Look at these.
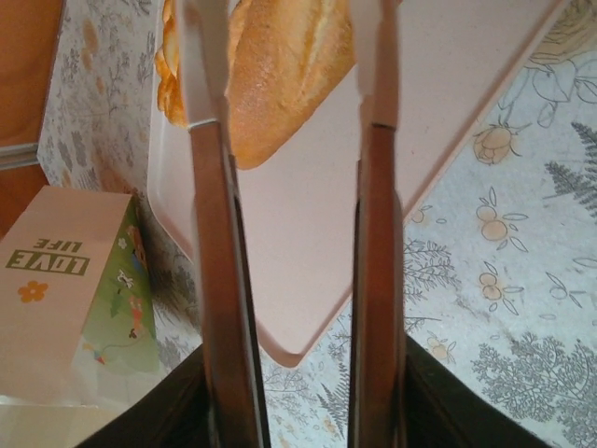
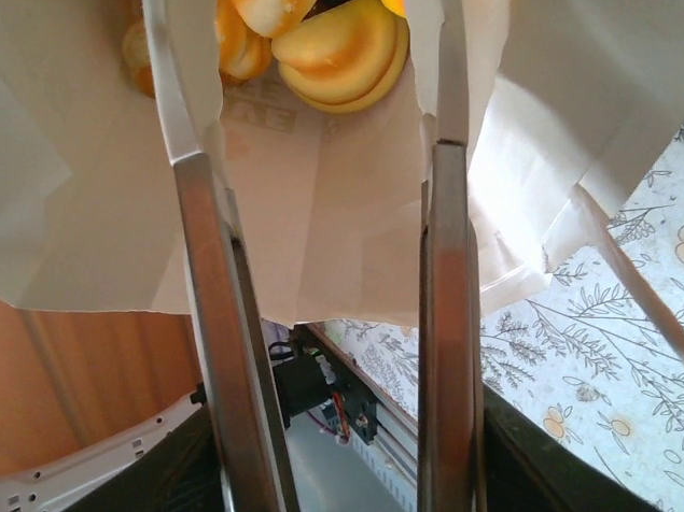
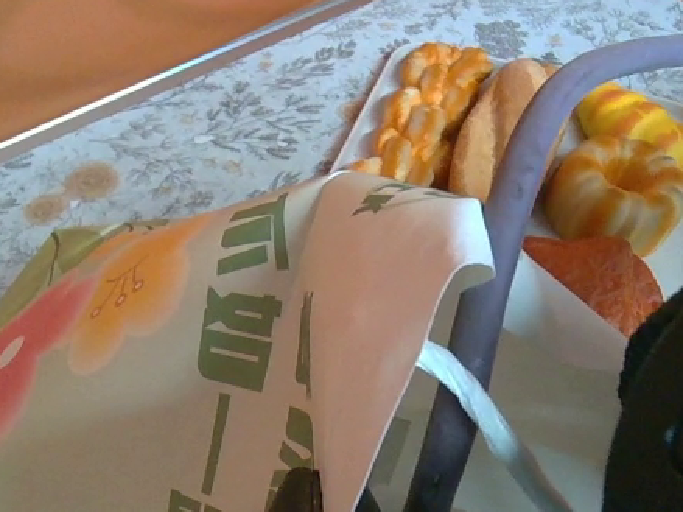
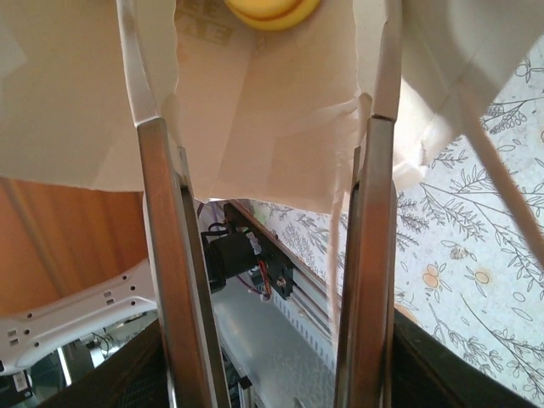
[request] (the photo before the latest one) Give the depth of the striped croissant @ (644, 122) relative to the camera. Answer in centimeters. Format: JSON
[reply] {"estimate_cm": 46.9}
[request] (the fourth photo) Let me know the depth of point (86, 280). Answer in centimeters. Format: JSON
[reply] {"estimate_cm": 74.5}
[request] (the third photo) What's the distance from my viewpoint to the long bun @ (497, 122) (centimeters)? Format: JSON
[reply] {"estimate_cm": 44.9}
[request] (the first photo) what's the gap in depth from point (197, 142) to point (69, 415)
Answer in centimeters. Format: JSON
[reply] {"estimate_cm": 32.9}
